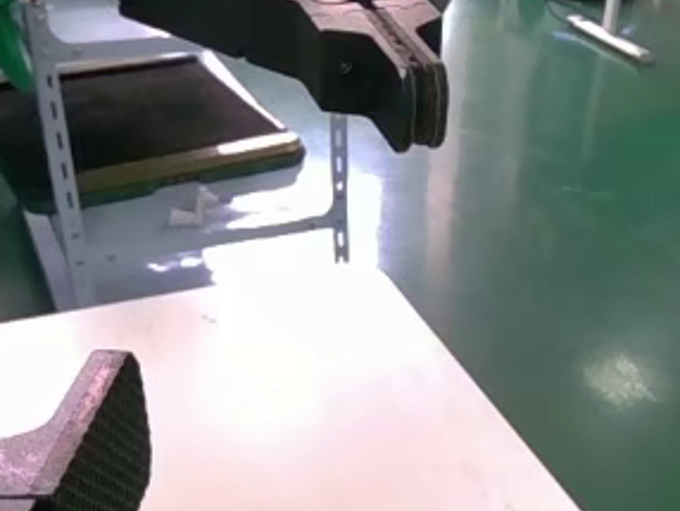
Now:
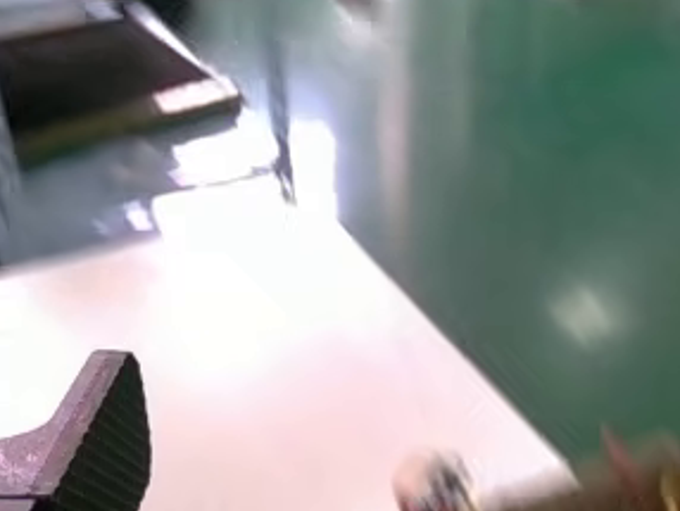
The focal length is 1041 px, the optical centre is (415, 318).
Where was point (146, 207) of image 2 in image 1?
[200, 254]
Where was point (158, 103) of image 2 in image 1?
[219, 149]
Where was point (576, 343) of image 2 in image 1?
[614, 410]
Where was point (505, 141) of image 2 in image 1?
[555, 203]
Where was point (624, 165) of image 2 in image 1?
[673, 234]
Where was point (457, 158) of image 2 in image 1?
[507, 216]
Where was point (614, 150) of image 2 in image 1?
[664, 219]
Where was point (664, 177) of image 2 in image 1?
out of view
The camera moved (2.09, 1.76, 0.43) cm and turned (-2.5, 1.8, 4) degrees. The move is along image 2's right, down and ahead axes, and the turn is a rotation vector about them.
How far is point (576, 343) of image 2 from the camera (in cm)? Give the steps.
Same point in image 1: (614, 410)
Lens distortion: small
Without the rotation = (614, 410) rotated by (2.5, -1.8, -4) degrees = (584, 351)
Shift in x = 584 − 576 = 8 px, too small to triangulate
Estimated depth ≈ 194.0 cm
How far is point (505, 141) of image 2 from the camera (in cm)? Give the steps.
Same point in image 1: (555, 203)
Lens distortion: small
Without the rotation = (555, 203) rotated by (2.5, -1.8, -4) degrees = (513, 149)
Shift in x = 513 − 505 = 8 px, too small to triangulate
Estimated depth ≈ 261.4 cm
